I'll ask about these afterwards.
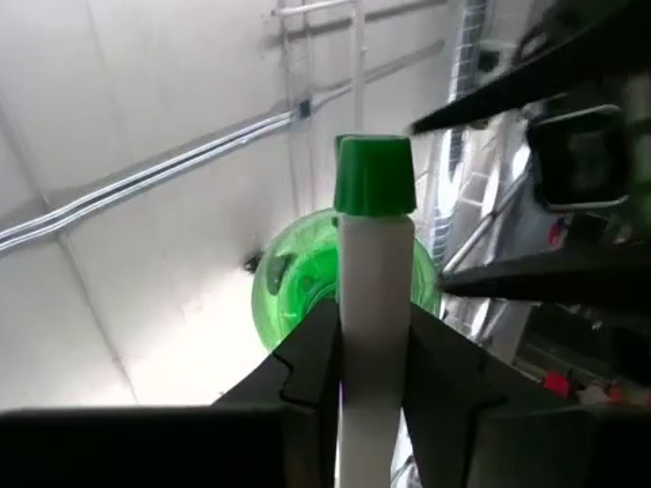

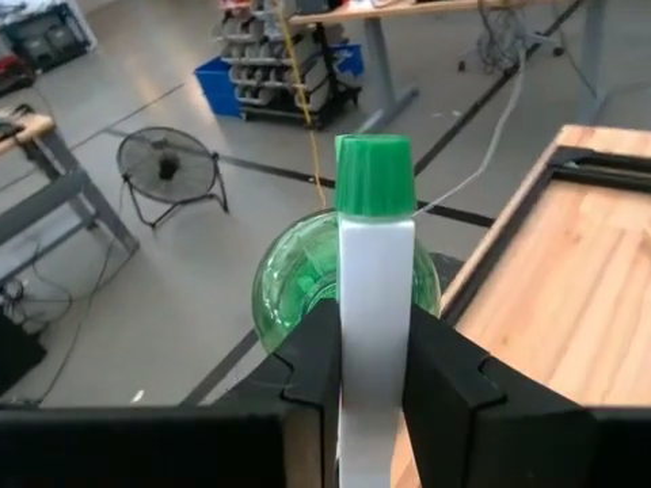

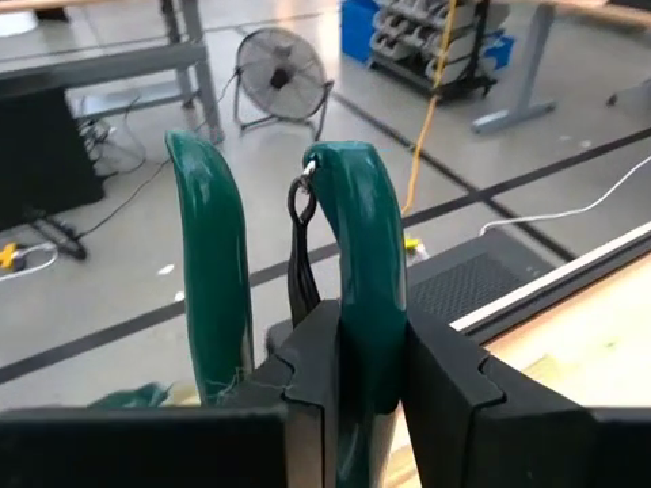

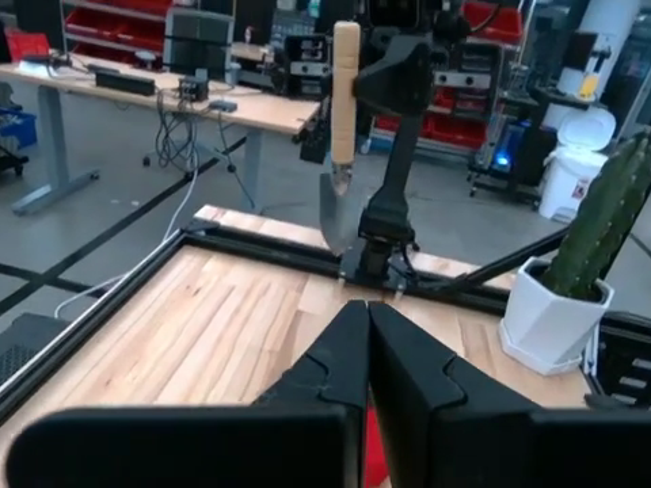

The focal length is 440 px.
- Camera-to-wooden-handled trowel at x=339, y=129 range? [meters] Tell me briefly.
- 0.31 m or so.
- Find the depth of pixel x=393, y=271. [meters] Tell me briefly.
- Looks like 0.82 m.
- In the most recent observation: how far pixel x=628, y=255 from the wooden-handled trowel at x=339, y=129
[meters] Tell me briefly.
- roughly 3.80 m
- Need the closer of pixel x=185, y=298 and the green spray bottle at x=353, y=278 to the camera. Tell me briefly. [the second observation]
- That's the green spray bottle at x=353, y=278.
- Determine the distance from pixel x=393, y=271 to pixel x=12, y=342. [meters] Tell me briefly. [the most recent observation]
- 0.70 m or so.
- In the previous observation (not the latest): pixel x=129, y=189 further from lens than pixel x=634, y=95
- No.
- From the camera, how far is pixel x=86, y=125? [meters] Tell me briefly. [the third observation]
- Roughly 2.46 m.
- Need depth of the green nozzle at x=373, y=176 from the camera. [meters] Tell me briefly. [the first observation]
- Close to 0.08 m.
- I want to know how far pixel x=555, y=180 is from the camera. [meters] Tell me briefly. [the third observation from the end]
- I'd estimate 0.76 m.
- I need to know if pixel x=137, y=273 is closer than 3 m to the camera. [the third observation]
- Yes.
